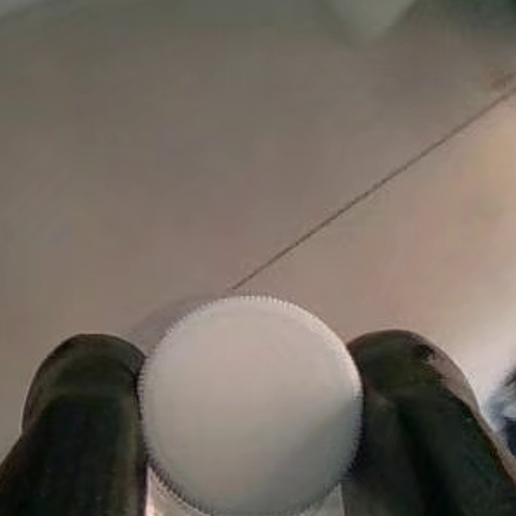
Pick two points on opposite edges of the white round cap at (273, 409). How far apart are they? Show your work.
Actual span ≈ 2.7 cm
Edge pixels: (141, 409), (361, 409)
Span in the image = 361 − 141 = 220 px
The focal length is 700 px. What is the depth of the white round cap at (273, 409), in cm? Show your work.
Depth = focal length × actual span / span in the image = 700 × 2.7 / 220 = 8.6 cm
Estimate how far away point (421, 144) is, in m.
0.602
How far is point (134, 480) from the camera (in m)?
0.074
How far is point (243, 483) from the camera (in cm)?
8.3
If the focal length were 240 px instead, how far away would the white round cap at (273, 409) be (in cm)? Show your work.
Depth = focal length × actual span / span in the image = 240 × 2.7 / 220 = 2.9 cm
